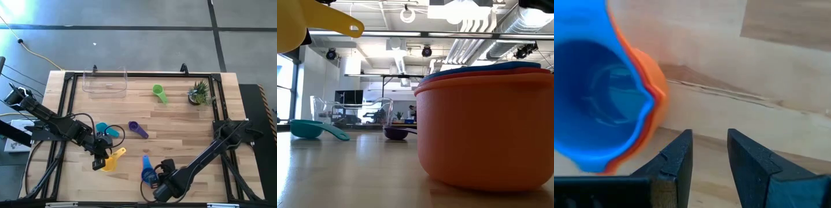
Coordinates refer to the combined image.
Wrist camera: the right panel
Lining my fingers up with the blue cup at x=587, y=98 takes a sideways move of 100 mm left.
The forward offset of the blue cup at x=587, y=98 from the gripper's fingertips along the gripper's pointing direction is 51 mm.
